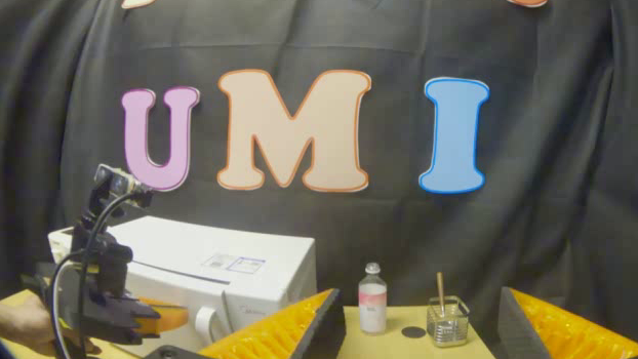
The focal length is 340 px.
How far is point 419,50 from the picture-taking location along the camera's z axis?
75.5cm

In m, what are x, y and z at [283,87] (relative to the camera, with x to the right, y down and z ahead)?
(-0.101, -0.259, 0.815)

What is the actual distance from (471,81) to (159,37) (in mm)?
925

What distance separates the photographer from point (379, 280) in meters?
0.69

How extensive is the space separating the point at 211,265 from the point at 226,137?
0.43 meters

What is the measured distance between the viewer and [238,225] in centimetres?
84.6

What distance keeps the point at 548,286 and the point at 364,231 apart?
0.59m

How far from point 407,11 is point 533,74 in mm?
403

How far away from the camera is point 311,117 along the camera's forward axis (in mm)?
803

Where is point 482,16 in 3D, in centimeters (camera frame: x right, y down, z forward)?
(41.6, -51.1, 71.4)

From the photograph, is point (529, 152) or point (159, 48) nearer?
point (529, 152)

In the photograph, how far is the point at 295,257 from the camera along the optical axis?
0.58 m

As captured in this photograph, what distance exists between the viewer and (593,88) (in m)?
0.65

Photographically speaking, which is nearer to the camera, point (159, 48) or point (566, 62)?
point (566, 62)

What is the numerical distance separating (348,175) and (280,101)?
27.3 cm

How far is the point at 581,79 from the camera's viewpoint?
25.34 inches

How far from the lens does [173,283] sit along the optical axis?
1.490 feet

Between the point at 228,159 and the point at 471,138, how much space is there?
625 mm

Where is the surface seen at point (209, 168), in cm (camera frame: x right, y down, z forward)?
(-29.3, -2.7, 84.1)

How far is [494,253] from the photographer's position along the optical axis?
779 mm
